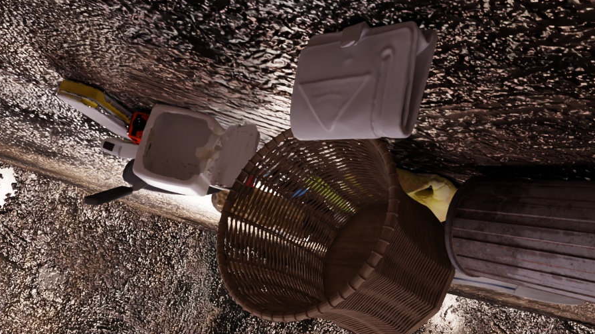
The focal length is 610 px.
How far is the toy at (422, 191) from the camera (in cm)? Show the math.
Edges: (396, 168), (447, 210)
Physical span across the line of sight: about 9.3 cm
Span in pixels = sqrt((447 - 396)^2 + (210 - 168)^2) = 66 px
Distance from the camera = focal length * physical span / span in pixels = 610 * 9.3 / 66 = 86.0 cm
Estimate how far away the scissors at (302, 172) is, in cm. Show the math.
Edges: (249, 182), (343, 200)
Physical span across the line of sight: about 13.7 cm
Span in pixels = sqrt((343 - 249)^2 + (200 - 182)^2) = 96 px
Distance from the camera = focal length * physical span / span in pixels = 610 * 13.7 / 96 = 87.1 cm
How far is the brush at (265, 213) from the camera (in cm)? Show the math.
Edges: (225, 201), (316, 229)
Physical span across the line of sight: about 20.2 cm
Span in pixels = sqrt((316 - 225)^2 + (229 - 201)^2) = 95 px
Distance from the camera = focal length * physical span / span in pixels = 610 * 20.2 / 95 = 129.7 cm
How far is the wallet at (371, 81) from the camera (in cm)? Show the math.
Edges: (294, 78), (427, 78)
Physical span across the line of sight: about 9.5 cm
Span in pixels = 427 - 294 = 133 px
Distance from the camera = focal length * physical span / span in pixels = 610 * 9.5 / 133 = 43.6 cm
